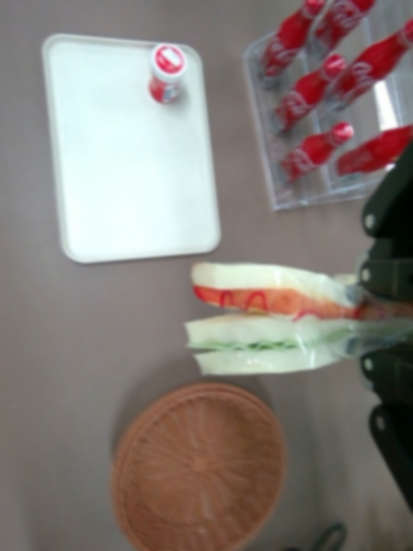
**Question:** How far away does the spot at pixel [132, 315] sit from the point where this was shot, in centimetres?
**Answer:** 57.0 cm

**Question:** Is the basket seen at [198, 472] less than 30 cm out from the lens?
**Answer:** nope

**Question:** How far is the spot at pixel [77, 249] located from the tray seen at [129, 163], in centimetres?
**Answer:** 17.2 cm

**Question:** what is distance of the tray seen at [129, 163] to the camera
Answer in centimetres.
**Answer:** 57.4 cm

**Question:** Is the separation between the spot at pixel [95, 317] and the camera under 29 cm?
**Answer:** nope

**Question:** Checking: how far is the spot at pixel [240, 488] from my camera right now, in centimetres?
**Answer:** 59.5 cm

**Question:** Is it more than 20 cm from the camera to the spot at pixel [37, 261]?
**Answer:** yep

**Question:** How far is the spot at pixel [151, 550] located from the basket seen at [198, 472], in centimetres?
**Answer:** 12.5 cm

